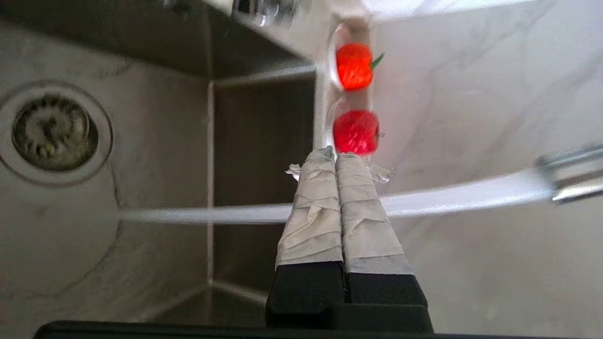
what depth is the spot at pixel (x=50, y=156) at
Maybe 34.4 cm.

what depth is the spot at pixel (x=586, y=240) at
Maybe 44.1 cm.

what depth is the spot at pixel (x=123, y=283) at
Maybe 39.8 cm.

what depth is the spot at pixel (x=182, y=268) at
Maybe 49.0 cm.

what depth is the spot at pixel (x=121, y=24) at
Maybe 31.3 cm.

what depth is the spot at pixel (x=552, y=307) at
Maybe 46.1 cm.

